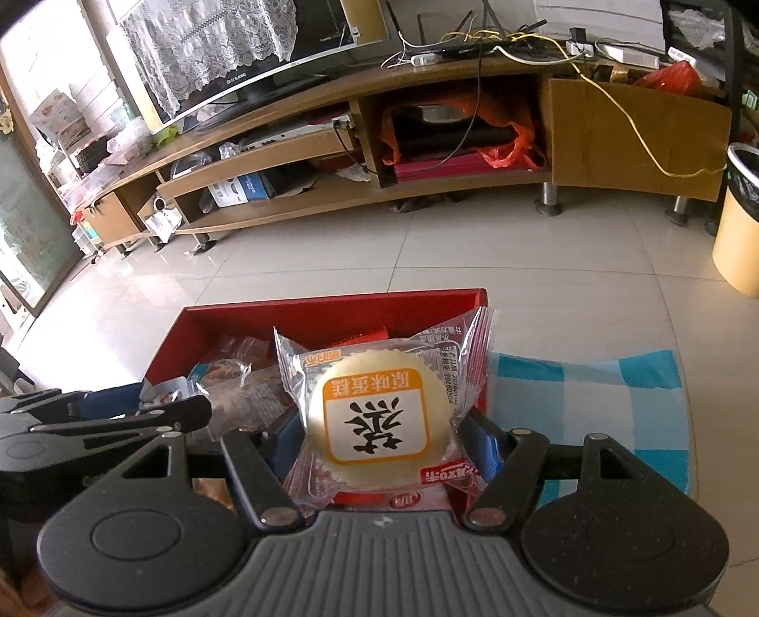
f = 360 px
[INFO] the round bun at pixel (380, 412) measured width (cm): 5
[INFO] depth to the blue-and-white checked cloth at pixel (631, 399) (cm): 22
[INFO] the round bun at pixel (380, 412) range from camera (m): 0.11
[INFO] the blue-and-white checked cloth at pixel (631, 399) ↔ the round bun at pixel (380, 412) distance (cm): 22
